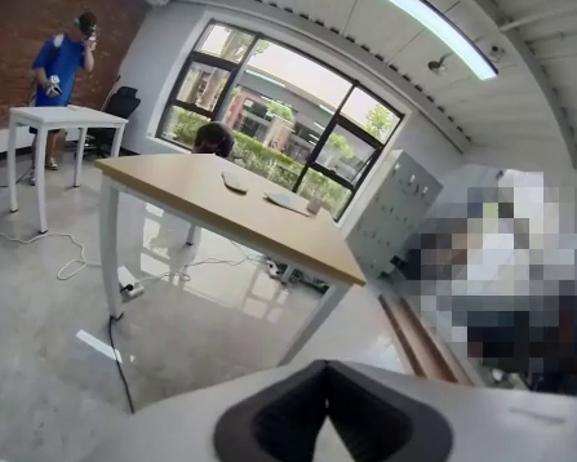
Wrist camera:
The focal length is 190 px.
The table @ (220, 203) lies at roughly 0.64 metres from the camera.
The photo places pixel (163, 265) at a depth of 1.24 metres.
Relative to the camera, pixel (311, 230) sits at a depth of 0.84 metres.
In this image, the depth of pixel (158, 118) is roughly 2.79 metres.
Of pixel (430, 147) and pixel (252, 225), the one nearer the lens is pixel (252, 225).
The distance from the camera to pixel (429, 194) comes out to 2.40 metres.
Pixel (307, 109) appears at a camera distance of 2.86 metres.
